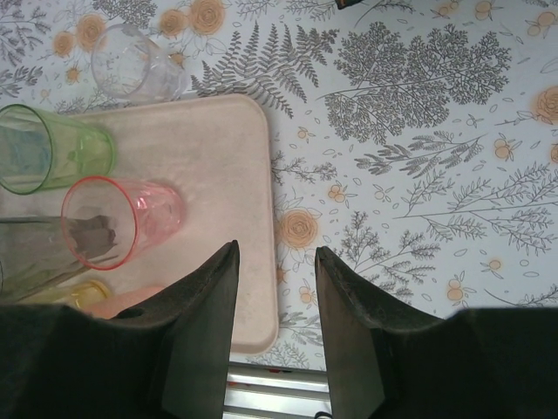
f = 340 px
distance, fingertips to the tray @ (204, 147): 24.0cm
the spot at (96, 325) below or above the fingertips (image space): below
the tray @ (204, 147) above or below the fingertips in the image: above
